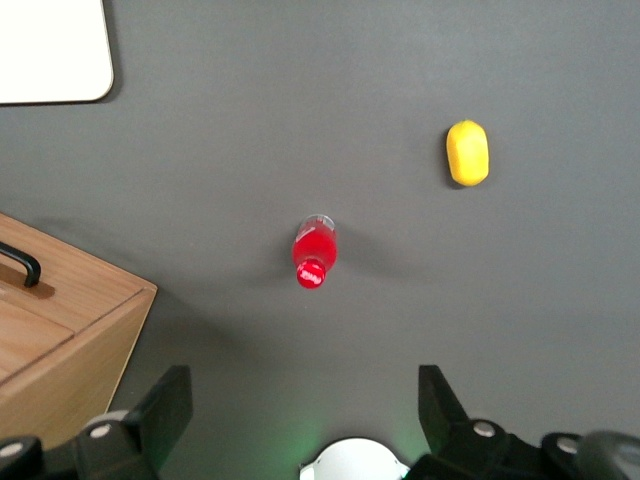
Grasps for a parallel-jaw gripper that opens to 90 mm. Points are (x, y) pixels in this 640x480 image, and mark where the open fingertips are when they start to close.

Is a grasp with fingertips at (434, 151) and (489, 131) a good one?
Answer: Yes

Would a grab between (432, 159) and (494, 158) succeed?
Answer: Yes

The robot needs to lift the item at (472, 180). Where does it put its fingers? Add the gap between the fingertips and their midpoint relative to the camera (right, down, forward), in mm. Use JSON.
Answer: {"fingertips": [[435, 176], [493, 134]], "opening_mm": 90, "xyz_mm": [182, -111, 503]}

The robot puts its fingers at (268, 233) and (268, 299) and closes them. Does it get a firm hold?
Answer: No

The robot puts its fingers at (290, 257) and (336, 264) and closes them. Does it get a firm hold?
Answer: Yes

